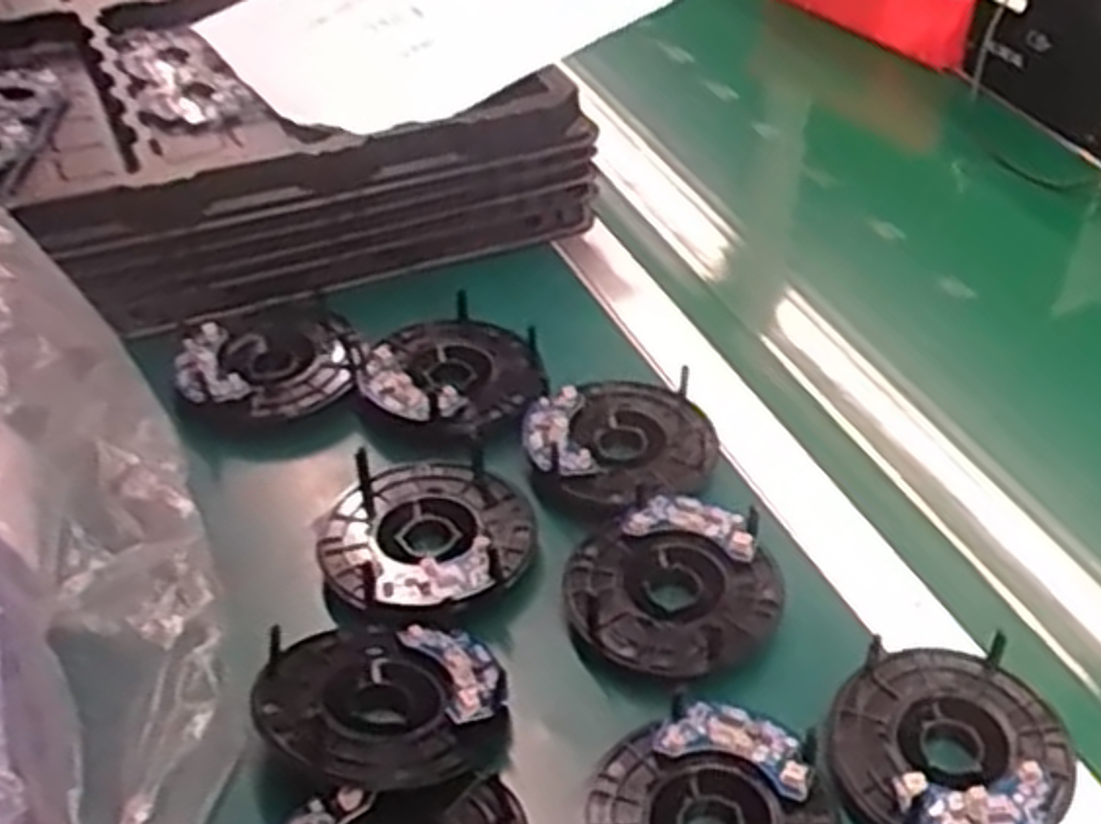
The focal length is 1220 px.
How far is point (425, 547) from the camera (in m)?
0.582
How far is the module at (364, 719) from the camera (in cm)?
50.8
